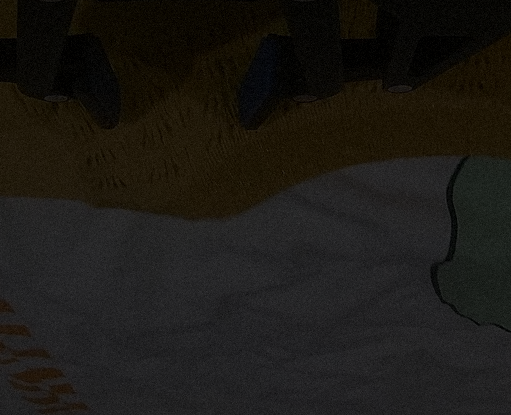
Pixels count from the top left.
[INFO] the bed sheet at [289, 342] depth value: 27.4cm
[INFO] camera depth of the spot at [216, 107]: 15.5cm
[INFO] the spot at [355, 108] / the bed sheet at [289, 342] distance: 17.1cm
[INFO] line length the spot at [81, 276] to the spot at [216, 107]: 13.5cm
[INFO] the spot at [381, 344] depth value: 28.8cm
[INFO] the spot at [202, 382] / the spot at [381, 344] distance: 14.2cm
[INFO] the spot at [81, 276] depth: 22.8cm
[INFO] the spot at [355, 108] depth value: 15.8cm
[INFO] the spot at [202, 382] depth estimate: 32.1cm
